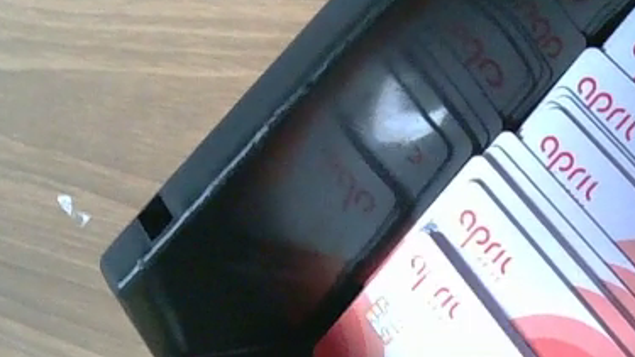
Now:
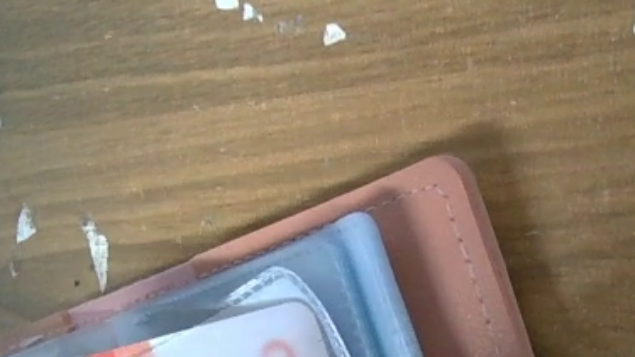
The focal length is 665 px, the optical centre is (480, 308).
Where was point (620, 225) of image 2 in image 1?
out of view
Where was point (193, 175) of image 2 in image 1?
out of view
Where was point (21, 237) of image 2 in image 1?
out of view
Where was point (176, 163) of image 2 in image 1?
out of view
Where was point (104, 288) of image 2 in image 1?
out of view
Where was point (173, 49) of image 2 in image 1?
out of view
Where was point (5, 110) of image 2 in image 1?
out of view
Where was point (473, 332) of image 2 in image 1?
out of view
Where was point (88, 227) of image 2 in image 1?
out of view
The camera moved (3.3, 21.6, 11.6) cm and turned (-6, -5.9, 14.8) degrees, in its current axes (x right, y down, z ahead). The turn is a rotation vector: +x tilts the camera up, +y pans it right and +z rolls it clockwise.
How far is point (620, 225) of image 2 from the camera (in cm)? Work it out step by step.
Same point in image 1: out of view, so can't triangulate
Depth ~ 8.9 cm
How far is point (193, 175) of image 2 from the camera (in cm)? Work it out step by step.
Same point in image 1: out of view, so can't triangulate
Depth ~ 12.1 cm
